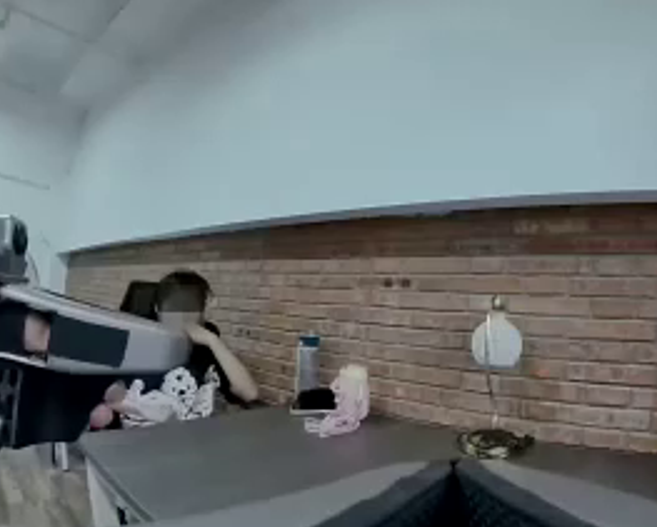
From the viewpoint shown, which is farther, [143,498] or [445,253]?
[445,253]

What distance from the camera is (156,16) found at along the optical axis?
9.620ft

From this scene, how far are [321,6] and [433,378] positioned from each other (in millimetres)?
1689

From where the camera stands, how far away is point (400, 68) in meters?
1.216

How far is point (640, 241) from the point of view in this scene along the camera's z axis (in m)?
0.742

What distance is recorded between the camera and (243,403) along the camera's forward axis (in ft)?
4.829

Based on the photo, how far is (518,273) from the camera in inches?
38.01

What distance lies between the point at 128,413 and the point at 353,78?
54.68 inches

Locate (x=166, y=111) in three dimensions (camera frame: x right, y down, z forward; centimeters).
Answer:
(-113.2, -100.2, 254.4)

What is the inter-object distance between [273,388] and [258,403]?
10.9 centimetres

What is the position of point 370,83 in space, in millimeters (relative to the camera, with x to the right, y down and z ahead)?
(124, -644, 1294)

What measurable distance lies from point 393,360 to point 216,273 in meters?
1.131

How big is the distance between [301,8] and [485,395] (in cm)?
191.1

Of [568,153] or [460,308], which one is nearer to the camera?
[568,153]

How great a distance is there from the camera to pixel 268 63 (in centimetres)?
178.9

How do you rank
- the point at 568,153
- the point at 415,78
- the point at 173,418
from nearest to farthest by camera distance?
the point at 568,153, the point at 415,78, the point at 173,418

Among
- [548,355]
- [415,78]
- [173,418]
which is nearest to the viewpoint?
[548,355]

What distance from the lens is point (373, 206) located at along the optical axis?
3.887 feet

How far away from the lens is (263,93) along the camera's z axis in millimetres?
1749

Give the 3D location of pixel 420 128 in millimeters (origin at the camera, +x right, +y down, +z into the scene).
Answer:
(268, -422, 1113)

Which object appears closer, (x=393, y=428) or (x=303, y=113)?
(x=393, y=428)

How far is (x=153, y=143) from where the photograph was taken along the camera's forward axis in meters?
2.559

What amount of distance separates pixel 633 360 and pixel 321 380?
3.470 feet
